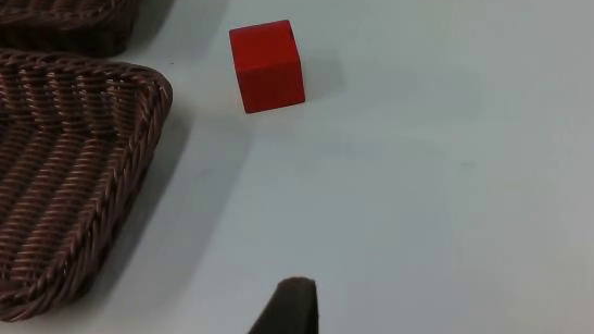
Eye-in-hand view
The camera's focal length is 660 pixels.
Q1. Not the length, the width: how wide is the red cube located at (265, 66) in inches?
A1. approx. 1.9 in

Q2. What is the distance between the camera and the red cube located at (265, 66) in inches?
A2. approx. 19.5 in

